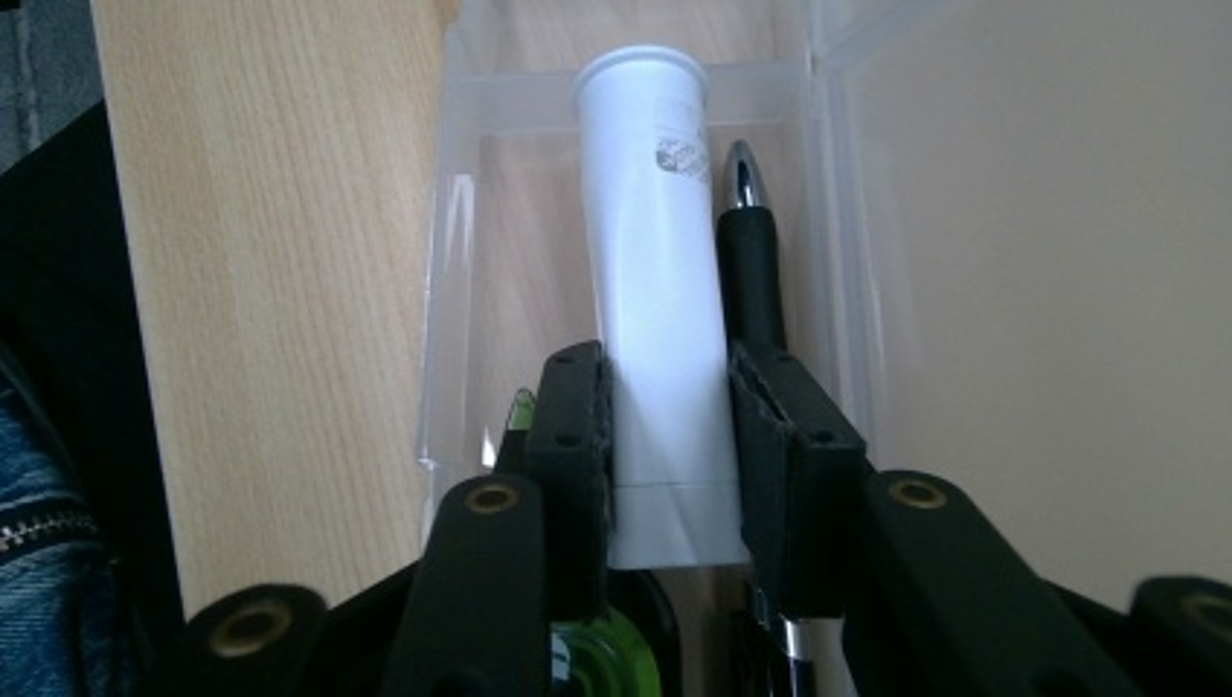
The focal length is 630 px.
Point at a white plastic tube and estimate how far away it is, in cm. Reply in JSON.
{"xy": [643, 82], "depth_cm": 10.1}
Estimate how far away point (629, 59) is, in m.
0.10
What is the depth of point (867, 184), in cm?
13.3
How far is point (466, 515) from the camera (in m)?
0.07
